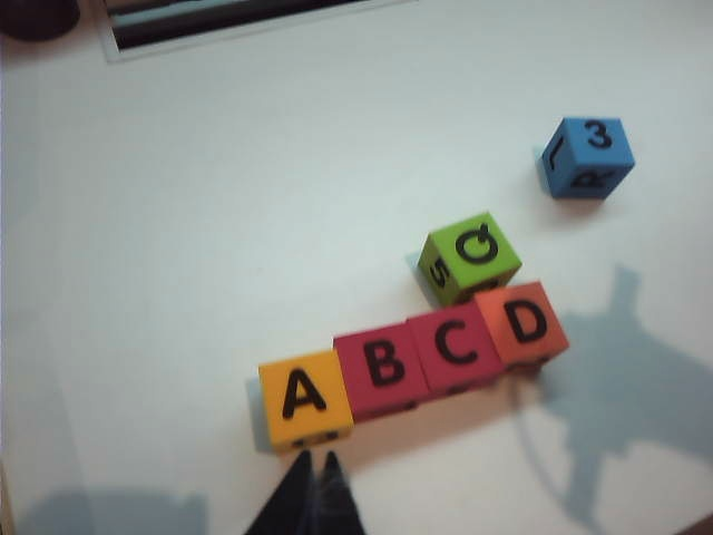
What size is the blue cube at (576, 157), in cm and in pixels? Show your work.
Physical size ~ 7.5 cm
Edges: (543, 157), (633, 157)
Size in pixels = 633 - 543 = 90 px
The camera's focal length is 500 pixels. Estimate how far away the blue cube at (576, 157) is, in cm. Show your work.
Depth = focal length * physical size / size in pixels = 500 * 7.5 / 90 = 41.7 cm
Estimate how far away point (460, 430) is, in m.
0.356
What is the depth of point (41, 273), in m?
0.386
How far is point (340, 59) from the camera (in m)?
0.515
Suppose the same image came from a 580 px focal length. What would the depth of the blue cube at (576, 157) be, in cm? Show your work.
Depth = focal length * physical size / size in pixels = 580 * 7.5 / 90 = 48.3 cm
